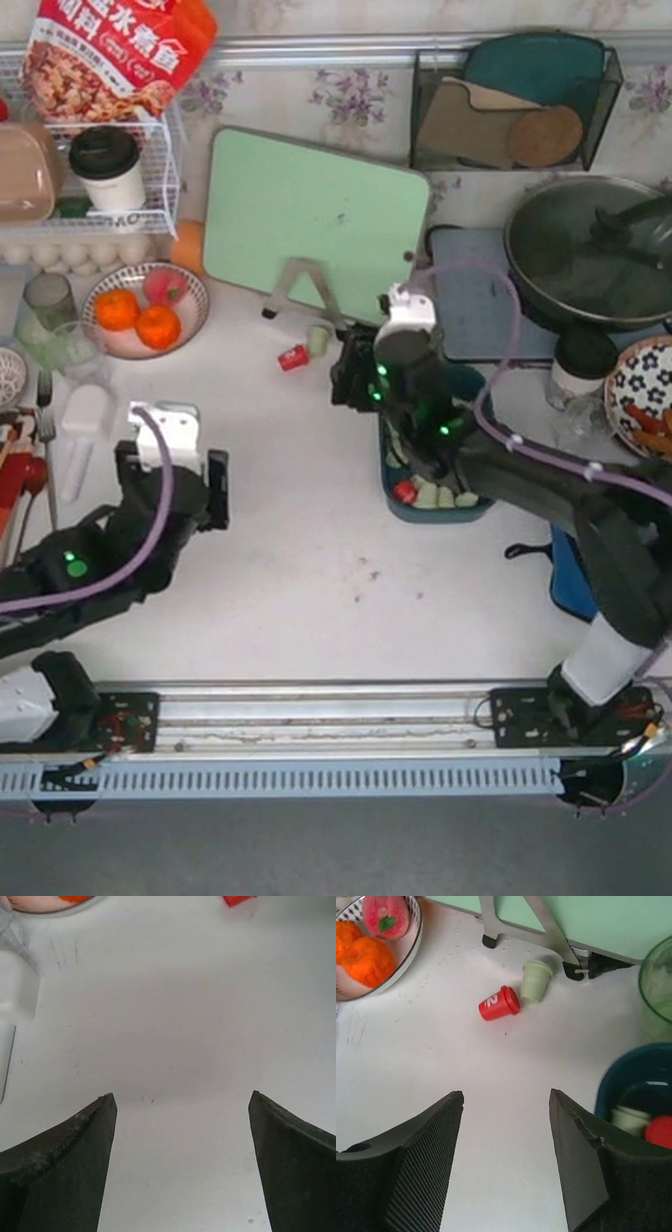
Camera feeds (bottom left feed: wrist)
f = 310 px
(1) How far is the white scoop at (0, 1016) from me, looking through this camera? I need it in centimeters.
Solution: I'd estimate 34.8 centimeters.
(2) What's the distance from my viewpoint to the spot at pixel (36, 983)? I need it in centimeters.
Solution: 37.8 centimeters.
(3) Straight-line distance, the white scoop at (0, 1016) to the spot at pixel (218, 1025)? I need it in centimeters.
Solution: I get 25.0 centimeters.
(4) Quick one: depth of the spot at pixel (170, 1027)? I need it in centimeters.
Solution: Approximately 35.4 centimeters.
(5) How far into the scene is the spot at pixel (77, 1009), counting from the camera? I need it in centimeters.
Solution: It's about 37.1 centimeters away.
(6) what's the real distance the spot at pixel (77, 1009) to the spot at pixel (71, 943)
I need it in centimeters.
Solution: About 10.2 centimeters apart.
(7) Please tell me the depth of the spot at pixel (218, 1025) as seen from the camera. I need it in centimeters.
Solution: The spot at pixel (218, 1025) sits about 35.0 centimeters away.
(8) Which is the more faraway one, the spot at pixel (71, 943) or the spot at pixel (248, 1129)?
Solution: Farther: the spot at pixel (71, 943)
